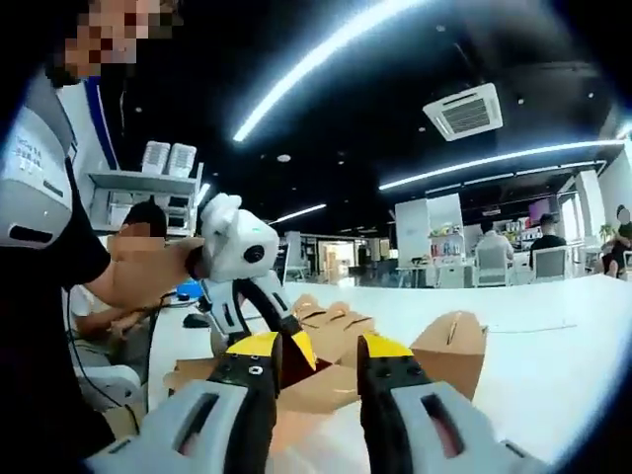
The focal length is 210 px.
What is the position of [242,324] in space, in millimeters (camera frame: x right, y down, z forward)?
(-76, 85, 183)

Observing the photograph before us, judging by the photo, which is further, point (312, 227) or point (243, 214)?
point (312, 227)

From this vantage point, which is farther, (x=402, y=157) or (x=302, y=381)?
(x=402, y=157)

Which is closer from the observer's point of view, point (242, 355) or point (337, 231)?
point (242, 355)

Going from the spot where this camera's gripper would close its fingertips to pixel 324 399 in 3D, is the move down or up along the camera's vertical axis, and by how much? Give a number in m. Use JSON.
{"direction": "down", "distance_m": 0.066}

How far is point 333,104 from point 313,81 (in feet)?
1.372

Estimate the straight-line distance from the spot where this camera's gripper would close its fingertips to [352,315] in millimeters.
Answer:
251

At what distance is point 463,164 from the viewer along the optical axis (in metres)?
2.879

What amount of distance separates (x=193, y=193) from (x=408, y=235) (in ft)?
15.465

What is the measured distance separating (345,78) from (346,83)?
7.3cm

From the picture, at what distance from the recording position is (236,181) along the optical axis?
13.206ft

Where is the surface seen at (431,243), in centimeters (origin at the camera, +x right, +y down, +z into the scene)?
(217.5, 10.6, 365.7)

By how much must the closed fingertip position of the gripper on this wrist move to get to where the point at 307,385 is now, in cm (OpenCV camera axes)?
(-2.2, 7.4, 2.2)

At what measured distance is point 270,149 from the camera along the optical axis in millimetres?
3013

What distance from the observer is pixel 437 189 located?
433.3 cm

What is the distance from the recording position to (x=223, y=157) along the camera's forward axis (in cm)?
308.2

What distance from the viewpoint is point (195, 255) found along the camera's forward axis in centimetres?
22.2

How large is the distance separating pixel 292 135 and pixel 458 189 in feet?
12.935

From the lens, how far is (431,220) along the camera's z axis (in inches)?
148.64

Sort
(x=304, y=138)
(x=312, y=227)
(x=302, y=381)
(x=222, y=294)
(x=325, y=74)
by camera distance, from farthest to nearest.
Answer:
(x=312, y=227), (x=304, y=138), (x=325, y=74), (x=222, y=294), (x=302, y=381)

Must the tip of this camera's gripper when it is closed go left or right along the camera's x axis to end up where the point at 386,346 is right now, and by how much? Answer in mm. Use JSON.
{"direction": "right", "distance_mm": 23}

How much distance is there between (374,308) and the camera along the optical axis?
2.369 ft

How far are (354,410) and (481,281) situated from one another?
2.708m

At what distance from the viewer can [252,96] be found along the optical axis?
1.827 meters

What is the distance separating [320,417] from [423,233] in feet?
16.938

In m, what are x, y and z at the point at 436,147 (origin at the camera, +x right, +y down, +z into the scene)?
(1.837, -1.415, 2.665)

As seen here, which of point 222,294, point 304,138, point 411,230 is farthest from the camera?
point 411,230
